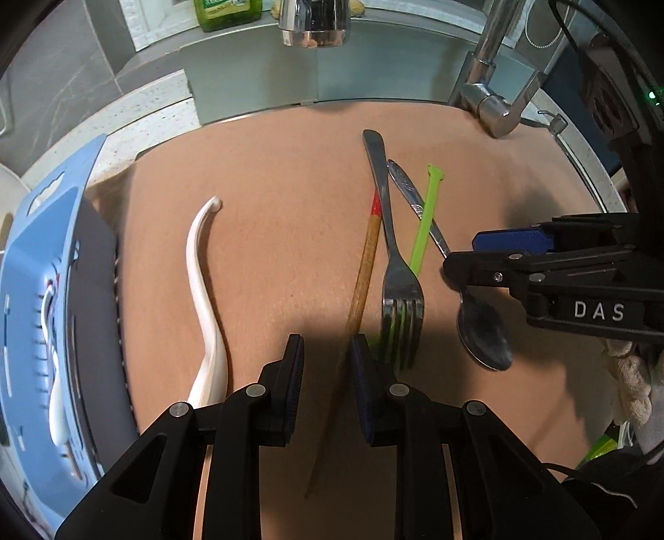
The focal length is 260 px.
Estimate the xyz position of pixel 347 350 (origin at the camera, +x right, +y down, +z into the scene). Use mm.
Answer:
(11, 41, 137)

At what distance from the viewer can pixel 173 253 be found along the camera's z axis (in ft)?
0.516

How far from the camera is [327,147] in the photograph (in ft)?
0.602

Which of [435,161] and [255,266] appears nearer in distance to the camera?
[255,266]

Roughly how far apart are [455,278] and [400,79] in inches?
10.45

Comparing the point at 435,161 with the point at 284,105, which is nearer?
the point at 435,161

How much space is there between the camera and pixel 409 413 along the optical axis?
0.219ft

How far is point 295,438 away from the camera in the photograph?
12.0cm

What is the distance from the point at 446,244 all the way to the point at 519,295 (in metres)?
0.078

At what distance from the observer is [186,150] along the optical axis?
191 mm

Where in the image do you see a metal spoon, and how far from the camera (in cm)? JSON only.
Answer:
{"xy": [481, 328], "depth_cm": 13.8}

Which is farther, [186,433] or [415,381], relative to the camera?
[415,381]

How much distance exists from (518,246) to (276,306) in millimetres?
154

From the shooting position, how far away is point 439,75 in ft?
0.761

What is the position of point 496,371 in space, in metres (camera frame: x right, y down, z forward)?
(0.110, 0.062, 0.132)

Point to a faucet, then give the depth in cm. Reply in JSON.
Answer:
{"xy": [493, 104], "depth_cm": 17.8}

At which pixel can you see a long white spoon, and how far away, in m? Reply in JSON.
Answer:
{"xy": [197, 282], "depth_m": 0.134}

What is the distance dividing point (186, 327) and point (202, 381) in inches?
1.60

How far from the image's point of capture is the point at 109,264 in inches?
6.03

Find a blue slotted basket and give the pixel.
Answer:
(38, 258)

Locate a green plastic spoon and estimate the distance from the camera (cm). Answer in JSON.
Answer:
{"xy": [423, 229], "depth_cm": 16.1}

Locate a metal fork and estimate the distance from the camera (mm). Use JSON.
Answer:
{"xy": [394, 258], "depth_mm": 150}

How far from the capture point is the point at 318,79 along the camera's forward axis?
0.738 feet
